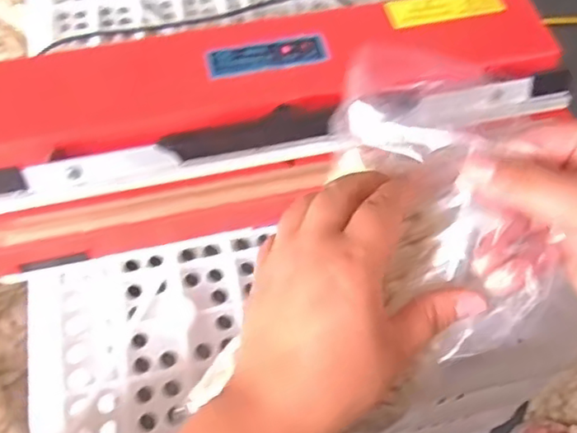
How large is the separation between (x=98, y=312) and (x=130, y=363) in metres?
0.050

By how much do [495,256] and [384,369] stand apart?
0.077 m

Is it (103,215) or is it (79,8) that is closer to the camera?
(103,215)

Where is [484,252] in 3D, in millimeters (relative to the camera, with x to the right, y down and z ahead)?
(91, 17, 280)

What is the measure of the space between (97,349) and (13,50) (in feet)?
1.294

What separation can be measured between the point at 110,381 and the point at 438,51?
338 millimetres

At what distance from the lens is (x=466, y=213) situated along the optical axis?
0.932 feet

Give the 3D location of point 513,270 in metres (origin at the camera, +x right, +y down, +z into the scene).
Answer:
(0.103, 0.025, 0.278)

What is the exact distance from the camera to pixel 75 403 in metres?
0.412

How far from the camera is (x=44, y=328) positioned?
44.5 centimetres

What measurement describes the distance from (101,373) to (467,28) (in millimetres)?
375

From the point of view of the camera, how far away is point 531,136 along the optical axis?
27.7 centimetres

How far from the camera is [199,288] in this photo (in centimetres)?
46.1

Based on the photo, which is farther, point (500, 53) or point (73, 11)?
point (73, 11)

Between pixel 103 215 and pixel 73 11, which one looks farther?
pixel 73 11

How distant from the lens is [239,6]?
641 millimetres

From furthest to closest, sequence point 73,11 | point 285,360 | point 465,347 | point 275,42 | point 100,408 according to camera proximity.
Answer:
1. point 73,11
2. point 275,42
3. point 100,408
4. point 465,347
5. point 285,360

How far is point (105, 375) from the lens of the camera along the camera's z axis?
424mm

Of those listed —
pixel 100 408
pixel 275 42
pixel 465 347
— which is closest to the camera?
pixel 465 347

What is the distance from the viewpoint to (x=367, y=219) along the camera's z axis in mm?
274

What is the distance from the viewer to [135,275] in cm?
46.7

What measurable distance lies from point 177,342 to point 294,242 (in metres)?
0.196

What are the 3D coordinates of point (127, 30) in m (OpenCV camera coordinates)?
(-0.166, -0.191, 0.619)
